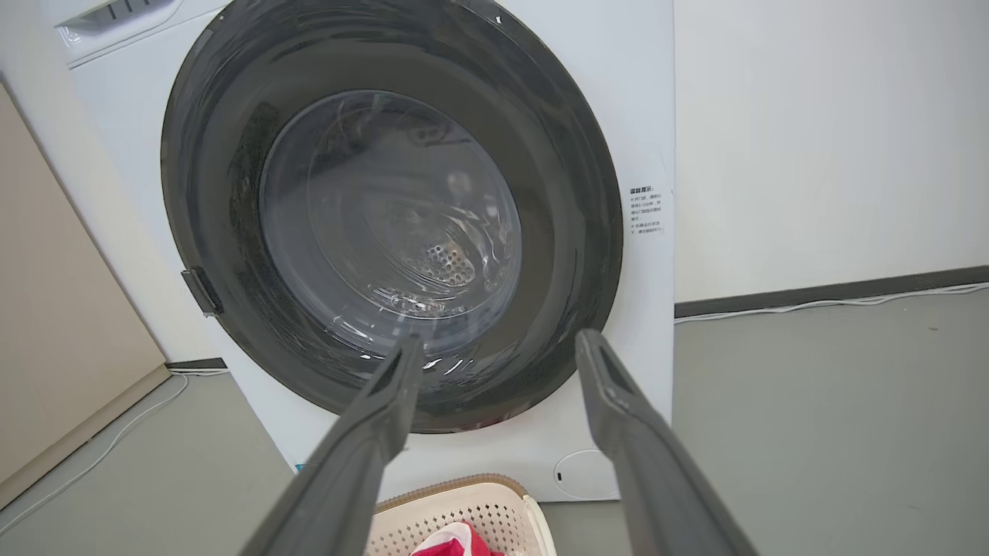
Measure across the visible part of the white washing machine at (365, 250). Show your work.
True span ≈ 58.3 cm
Edge pixels: (161, 250), (672, 250)
Span in the image = 672 − 161 = 511 px
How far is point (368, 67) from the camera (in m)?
0.316
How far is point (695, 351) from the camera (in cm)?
79.2
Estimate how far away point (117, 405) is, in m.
1.093
